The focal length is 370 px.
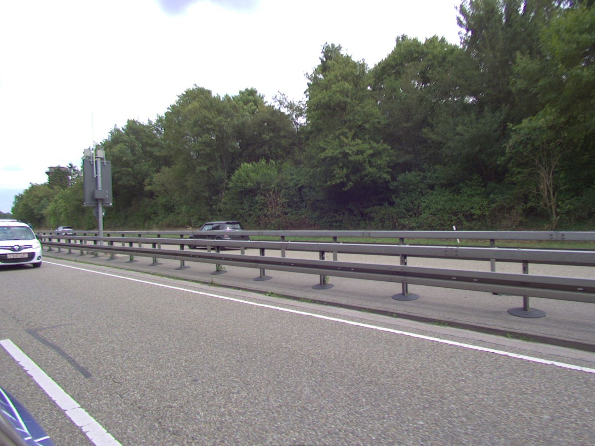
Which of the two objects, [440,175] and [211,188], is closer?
[440,175]

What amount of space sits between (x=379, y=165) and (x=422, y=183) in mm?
3390

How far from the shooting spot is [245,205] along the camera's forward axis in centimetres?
3706

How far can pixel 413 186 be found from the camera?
24704 millimetres

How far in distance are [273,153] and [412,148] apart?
26.4 metres

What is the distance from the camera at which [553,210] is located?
19089 millimetres

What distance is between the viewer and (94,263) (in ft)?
53.5

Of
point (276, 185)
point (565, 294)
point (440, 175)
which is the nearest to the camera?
point (565, 294)

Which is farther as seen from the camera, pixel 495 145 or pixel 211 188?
pixel 211 188

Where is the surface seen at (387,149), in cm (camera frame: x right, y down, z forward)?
(614, -488, 2514)

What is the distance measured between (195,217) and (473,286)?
42.5 m

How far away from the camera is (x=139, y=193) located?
57.0 metres

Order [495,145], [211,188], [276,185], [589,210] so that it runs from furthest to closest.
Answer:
1. [211,188]
2. [276,185]
3. [495,145]
4. [589,210]

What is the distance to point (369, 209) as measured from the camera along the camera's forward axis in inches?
1074

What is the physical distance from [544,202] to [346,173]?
11.7 meters

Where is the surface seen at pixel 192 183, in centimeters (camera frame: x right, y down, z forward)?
(-1218, -450, 4345)

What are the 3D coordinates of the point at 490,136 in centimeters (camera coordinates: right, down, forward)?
(1084, -471, 2053)

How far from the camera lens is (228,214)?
41.0m

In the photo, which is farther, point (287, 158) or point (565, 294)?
point (287, 158)

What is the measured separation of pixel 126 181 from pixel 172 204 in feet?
24.9

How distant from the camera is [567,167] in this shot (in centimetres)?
1916

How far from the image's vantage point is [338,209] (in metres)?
29.3

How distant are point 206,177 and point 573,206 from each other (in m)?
34.3
